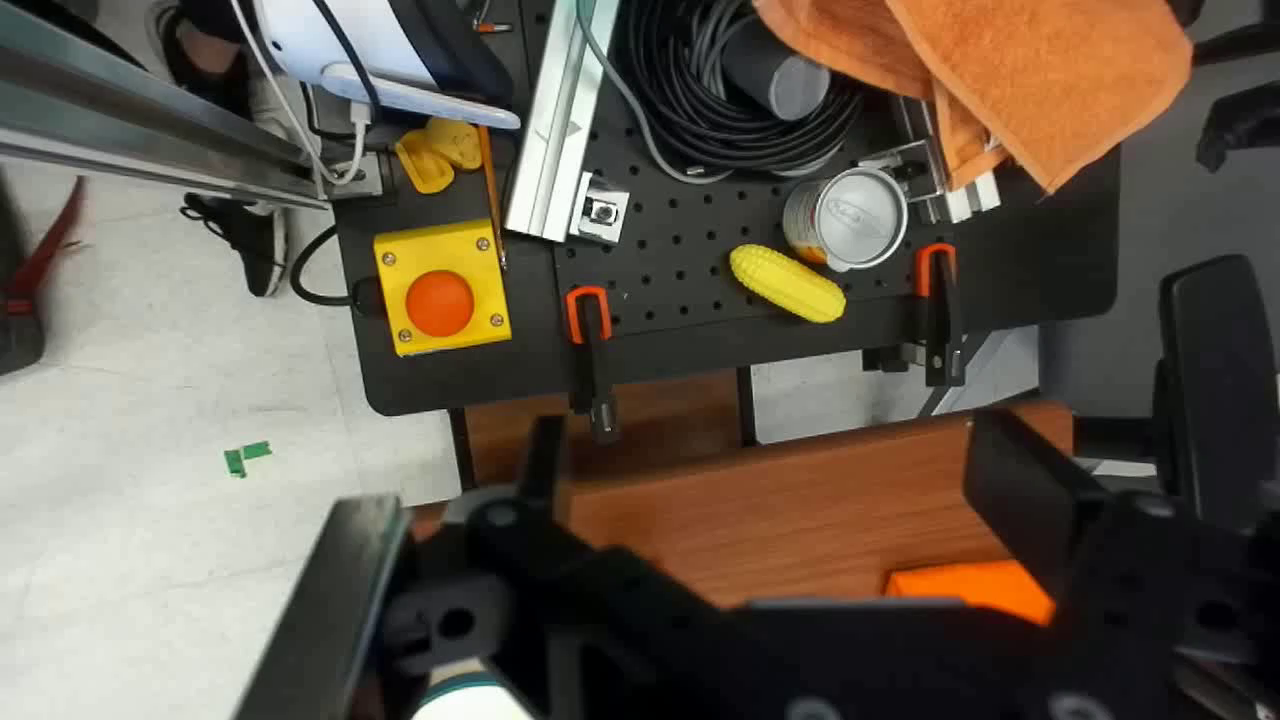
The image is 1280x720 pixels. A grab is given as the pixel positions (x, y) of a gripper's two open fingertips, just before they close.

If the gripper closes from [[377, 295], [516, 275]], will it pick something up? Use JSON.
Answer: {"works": true}

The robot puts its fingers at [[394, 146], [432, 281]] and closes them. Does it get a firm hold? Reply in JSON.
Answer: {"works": false, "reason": "blocked"}

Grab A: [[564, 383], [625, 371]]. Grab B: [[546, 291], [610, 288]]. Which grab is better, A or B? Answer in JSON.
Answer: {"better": "A", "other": "slips"}

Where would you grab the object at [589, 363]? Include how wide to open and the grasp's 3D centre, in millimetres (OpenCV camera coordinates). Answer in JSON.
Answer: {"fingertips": [[566, 368], [620, 357]], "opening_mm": 40, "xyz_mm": [-32, 2, 526]}

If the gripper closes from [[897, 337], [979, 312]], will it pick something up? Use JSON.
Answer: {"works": true}

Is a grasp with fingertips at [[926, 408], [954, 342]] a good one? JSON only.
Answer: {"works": false, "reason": "finger_hits_object"}

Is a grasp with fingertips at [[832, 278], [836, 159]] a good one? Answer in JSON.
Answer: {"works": true}

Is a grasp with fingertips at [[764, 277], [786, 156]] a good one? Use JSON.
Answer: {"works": false, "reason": "misses"}

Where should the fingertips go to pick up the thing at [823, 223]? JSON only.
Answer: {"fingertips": [[835, 280], [840, 156]]}

